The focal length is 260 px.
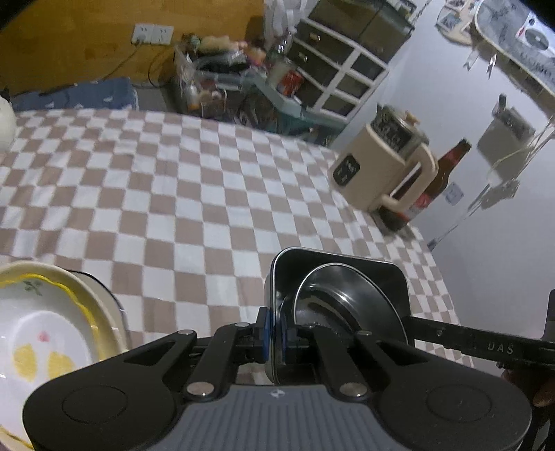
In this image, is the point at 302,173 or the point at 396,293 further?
the point at 302,173

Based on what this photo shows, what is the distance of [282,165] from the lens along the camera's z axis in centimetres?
50.8

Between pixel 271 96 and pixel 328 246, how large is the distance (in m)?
0.626

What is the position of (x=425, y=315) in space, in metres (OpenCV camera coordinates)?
(0.305, 0.122, 0.460)

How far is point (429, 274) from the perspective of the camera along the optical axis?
546 mm

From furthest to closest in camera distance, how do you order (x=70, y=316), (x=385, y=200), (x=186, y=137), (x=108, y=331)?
(x=385, y=200) → (x=186, y=137) → (x=70, y=316) → (x=108, y=331)

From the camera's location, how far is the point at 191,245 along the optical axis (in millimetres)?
323

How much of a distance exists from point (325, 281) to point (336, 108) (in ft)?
2.697

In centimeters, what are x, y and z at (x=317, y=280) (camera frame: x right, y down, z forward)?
(3.3, 2.0, 20.8)

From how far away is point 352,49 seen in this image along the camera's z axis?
1.876ft

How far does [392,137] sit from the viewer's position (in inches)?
16.65

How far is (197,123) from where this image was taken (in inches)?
18.52

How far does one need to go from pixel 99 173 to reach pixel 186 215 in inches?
6.28

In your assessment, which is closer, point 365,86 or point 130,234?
point 130,234

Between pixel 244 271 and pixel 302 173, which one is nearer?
pixel 244 271

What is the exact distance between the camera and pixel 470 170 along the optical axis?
56.8 cm

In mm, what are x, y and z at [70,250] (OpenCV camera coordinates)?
(-245, -6, 238)

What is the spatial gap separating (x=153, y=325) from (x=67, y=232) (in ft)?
0.543

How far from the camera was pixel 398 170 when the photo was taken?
18.07 inches

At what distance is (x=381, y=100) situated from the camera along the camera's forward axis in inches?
29.91

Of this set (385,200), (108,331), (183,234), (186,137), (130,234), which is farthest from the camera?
(385,200)

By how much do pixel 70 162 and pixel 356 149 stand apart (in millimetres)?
530

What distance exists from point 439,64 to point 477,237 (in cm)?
56.3
